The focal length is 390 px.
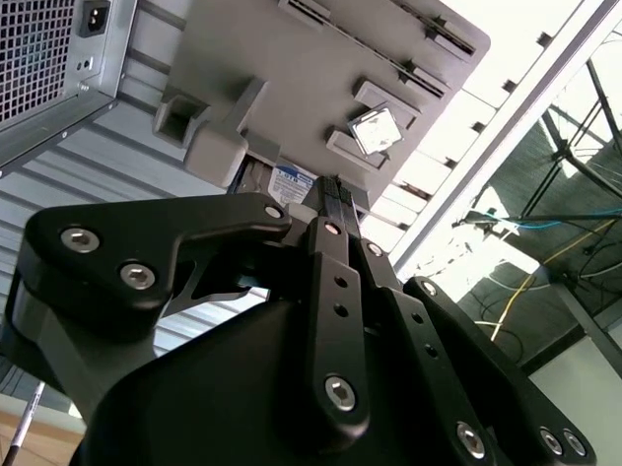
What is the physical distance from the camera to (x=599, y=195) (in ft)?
4.183

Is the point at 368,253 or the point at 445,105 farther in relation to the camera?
the point at 445,105

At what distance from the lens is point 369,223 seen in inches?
16.10

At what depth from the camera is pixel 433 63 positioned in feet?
1.033

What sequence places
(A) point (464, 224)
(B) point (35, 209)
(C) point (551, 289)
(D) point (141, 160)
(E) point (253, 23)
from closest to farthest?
(E) point (253, 23)
(D) point (141, 160)
(B) point (35, 209)
(A) point (464, 224)
(C) point (551, 289)

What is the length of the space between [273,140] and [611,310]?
1.307 meters

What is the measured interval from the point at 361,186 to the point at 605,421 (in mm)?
1626

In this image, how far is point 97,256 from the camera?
0.070 m

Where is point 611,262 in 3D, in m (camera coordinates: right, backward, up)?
(1.112, -1.432, -0.110)

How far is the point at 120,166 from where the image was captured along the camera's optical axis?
1.255 ft

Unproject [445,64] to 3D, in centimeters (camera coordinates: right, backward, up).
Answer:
(10.9, -31.5, 13.7)

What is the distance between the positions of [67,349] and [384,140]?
30.8 cm

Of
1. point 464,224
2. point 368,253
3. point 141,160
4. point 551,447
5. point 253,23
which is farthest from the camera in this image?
point 464,224

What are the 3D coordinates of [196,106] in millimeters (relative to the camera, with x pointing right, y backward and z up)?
(-98, -332, 108)

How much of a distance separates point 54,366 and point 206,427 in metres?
0.036

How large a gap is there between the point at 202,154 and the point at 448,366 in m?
0.175

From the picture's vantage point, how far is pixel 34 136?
0.804 feet

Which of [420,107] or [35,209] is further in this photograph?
[35,209]

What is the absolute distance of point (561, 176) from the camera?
4.071 ft

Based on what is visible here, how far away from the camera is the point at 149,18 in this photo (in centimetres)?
30.8

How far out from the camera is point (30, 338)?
76mm

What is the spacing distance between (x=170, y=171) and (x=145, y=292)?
34.1 centimetres

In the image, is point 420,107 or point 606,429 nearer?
point 420,107
